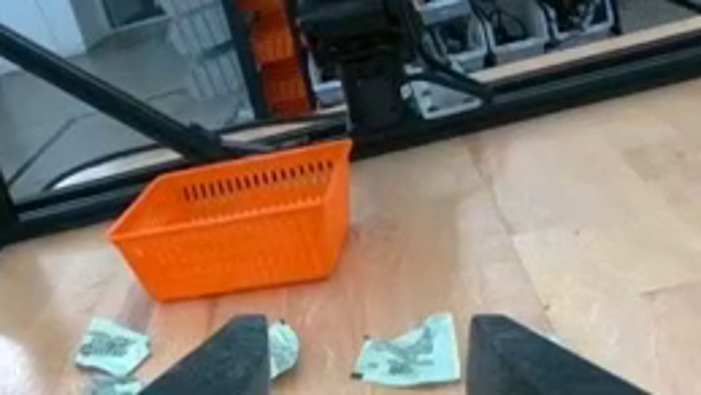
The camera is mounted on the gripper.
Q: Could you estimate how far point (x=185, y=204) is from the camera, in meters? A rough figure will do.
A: It's roughly 0.65 m from the lens.
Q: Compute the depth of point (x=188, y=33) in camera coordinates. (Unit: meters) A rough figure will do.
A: Estimated at 2.79 m.
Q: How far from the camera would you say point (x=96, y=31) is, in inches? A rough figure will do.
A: Estimated at 212 in.
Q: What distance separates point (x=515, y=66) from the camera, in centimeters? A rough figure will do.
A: Somewhere near 85 cm.
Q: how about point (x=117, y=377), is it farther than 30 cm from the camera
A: yes
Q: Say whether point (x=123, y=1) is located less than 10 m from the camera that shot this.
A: yes
